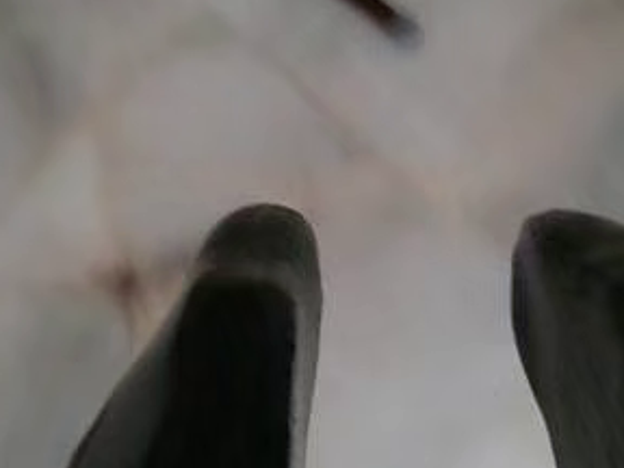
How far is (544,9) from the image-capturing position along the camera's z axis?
795 mm

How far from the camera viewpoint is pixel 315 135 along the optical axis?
0.732m

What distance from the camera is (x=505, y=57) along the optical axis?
781mm

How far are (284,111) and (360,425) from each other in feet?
0.859

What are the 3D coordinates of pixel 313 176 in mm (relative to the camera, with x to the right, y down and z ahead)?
(0, -47, 719)

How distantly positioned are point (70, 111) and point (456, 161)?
331 millimetres

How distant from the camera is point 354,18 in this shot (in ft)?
2.544

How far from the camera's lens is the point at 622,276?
2.95 inches

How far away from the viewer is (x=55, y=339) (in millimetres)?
685

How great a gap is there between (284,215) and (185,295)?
23 mm

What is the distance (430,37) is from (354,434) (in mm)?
348

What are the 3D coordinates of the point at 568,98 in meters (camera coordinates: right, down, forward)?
(0.225, -0.120, 0.776)

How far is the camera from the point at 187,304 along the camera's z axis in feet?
0.238

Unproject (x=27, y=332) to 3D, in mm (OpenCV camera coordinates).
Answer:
(-224, 77, 688)

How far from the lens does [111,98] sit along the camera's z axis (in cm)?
74.5

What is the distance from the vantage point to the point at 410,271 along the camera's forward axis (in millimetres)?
701
